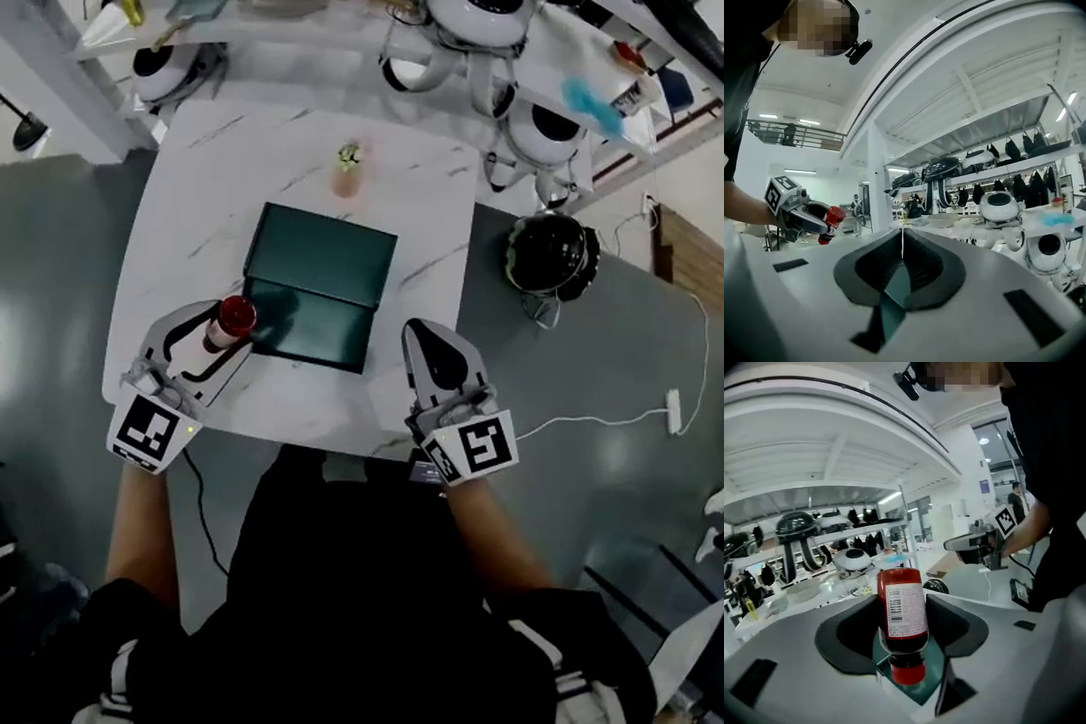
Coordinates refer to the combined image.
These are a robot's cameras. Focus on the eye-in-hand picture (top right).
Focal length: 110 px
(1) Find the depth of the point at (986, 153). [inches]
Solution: 28 in
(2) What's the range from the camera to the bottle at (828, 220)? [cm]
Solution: 19 cm
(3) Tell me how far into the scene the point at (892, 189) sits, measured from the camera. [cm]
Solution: 126 cm
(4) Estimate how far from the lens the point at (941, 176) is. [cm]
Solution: 81 cm
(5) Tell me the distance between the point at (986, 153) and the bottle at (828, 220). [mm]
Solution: 1013 mm
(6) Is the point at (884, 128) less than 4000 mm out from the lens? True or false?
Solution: true
